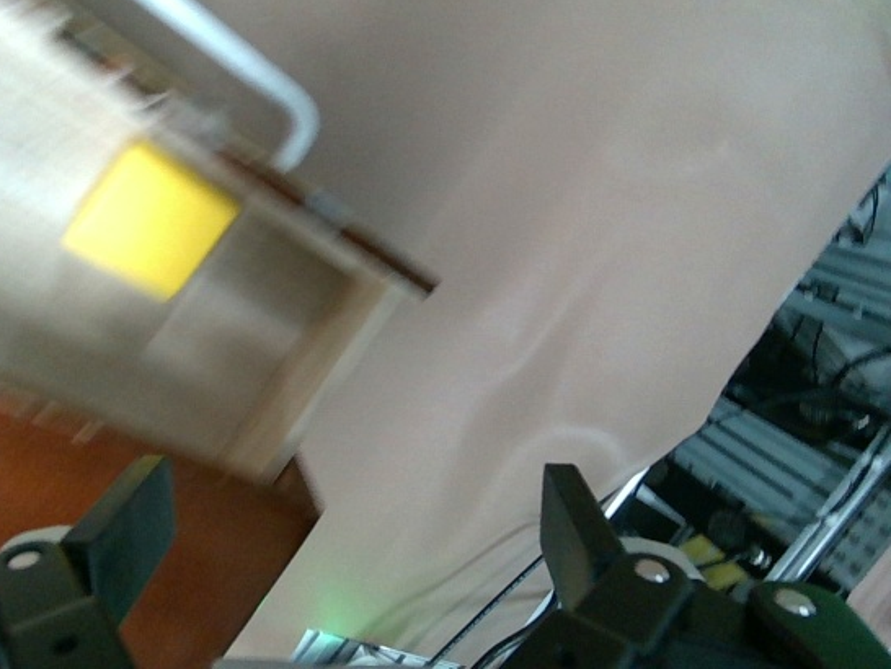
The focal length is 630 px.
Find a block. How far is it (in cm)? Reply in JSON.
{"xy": [147, 221], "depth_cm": 26.8}
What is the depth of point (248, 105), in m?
0.421
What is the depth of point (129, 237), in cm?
26.8
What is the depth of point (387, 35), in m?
0.439
